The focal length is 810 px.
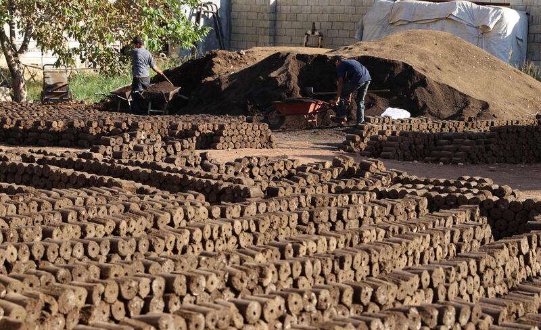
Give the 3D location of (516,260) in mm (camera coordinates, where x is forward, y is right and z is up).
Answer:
(7324, 2212, -855)

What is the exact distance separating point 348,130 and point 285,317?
46.1 feet

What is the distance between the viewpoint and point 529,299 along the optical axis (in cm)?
618

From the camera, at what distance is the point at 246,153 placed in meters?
15.2

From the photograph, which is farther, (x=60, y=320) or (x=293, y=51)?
(x=293, y=51)

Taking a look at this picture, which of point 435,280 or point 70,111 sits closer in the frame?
point 435,280

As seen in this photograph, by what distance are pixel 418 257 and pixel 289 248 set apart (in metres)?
1.25

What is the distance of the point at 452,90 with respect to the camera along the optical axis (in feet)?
67.6

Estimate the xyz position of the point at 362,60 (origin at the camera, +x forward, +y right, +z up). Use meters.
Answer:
(21.52, 2.44, 2.76)

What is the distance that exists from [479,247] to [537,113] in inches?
539

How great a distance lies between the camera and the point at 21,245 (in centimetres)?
607

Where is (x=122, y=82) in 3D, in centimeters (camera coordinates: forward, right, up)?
(2622, -476, 265)

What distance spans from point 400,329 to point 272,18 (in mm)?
27432

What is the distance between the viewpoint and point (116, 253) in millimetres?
6395

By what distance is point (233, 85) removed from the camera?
2269 cm

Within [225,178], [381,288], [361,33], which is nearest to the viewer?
[381,288]

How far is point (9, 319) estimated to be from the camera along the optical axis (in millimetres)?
4457

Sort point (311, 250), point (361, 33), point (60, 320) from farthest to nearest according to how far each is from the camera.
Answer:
point (361, 33) > point (311, 250) > point (60, 320)

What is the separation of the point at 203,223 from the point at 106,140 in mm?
7020

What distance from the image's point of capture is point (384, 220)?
8.49 meters

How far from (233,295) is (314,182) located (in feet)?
16.4

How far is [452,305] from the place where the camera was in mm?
5473

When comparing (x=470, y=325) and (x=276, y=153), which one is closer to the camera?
(x=470, y=325)
